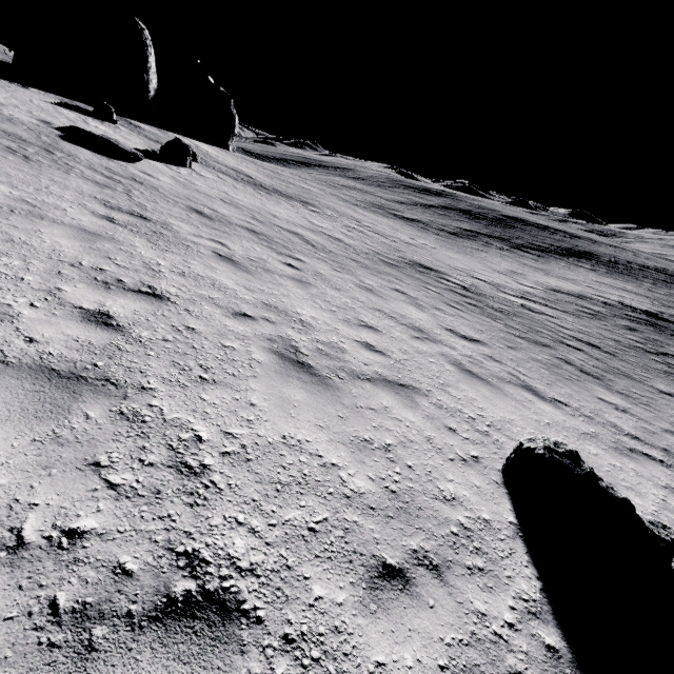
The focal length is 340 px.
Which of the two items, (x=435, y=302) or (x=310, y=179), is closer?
(x=435, y=302)

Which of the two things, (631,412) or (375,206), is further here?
(375,206)

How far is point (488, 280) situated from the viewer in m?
21.0

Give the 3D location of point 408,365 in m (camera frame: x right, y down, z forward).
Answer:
(1.32, 0.54, 6.25)

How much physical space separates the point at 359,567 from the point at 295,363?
2.74m

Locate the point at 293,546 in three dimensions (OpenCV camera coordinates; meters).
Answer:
(-0.32, 1.54, 2.47)

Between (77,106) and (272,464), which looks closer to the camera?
(272,464)

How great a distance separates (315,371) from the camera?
15.8 feet

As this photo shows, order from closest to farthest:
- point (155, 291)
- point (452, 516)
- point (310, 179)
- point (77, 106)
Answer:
point (452, 516) < point (155, 291) < point (77, 106) < point (310, 179)

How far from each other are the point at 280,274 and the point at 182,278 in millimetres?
2811

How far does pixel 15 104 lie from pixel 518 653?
2136cm

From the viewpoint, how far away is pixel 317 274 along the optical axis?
9562 millimetres

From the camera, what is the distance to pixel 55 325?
3.51 metres

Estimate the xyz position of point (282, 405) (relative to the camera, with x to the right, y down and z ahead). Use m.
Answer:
(-0.62, 0.79, 3.85)

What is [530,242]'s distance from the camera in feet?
139

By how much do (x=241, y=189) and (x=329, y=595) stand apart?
21.3 m

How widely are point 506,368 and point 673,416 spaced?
18.7 ft

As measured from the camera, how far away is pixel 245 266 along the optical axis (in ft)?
25.4

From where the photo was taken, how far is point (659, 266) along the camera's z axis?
148 feet

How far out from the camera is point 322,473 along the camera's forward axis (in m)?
3.20

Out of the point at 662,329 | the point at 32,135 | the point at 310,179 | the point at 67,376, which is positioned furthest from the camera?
the point at 310,179

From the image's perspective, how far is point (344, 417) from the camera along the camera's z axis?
13.5 ft

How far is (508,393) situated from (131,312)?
688 centimetres
